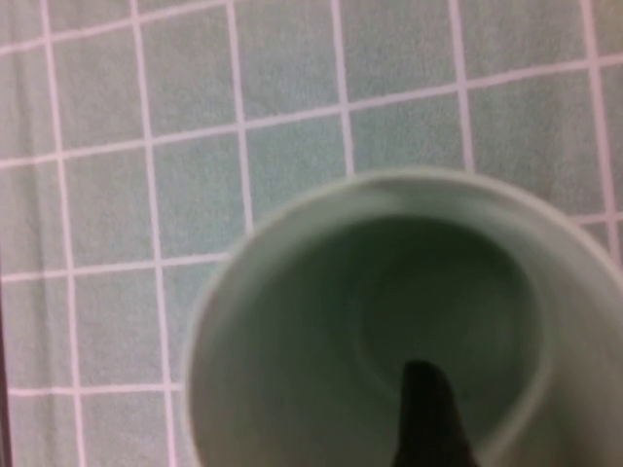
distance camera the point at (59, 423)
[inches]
10
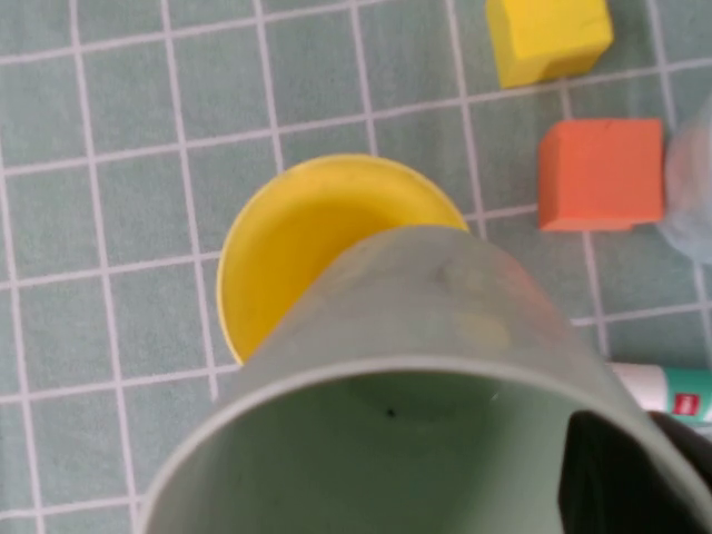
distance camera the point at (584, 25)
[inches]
10
